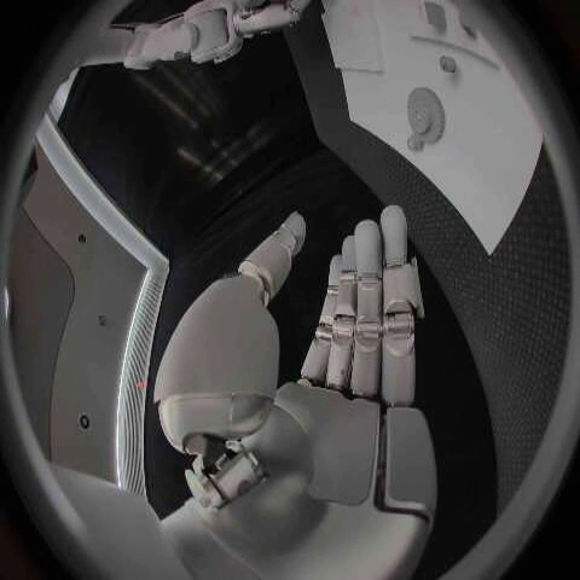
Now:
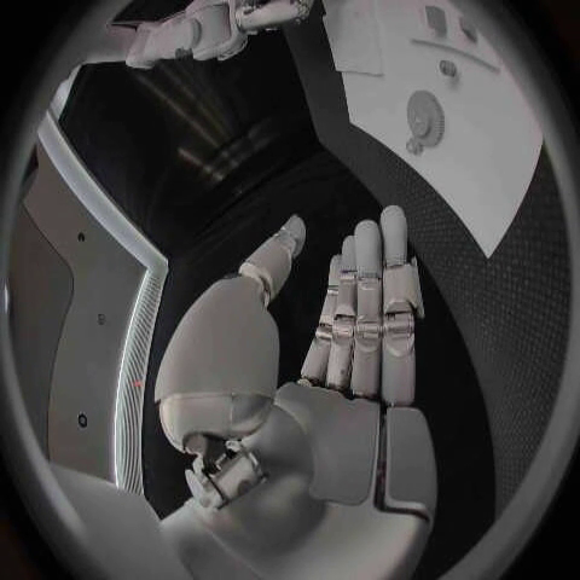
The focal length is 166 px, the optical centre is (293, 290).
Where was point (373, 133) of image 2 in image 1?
[373, 130]
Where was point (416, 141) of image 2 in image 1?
[416, 138]
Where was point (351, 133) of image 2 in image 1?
[350, 131]
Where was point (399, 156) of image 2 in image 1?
[399, 153]
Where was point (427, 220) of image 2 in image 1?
[427, 217]
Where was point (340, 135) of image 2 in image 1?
[339, 134]
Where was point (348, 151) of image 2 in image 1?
[348, 149]
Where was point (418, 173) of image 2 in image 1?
[419, 170]
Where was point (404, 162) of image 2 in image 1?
[404, 159]
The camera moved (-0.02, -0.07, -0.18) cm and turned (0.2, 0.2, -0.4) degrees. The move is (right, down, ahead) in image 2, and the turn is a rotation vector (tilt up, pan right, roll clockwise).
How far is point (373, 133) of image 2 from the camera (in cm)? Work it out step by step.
Same point in image 1: (373, 130)
Lens distortion: too large to triangulate
Depth ≈ 25.5 cm
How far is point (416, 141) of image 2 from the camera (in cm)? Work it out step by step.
Same point in image 1: (416, 138)
Lens distortion: too large to triangulate
Depth ≈ 15.2 cm
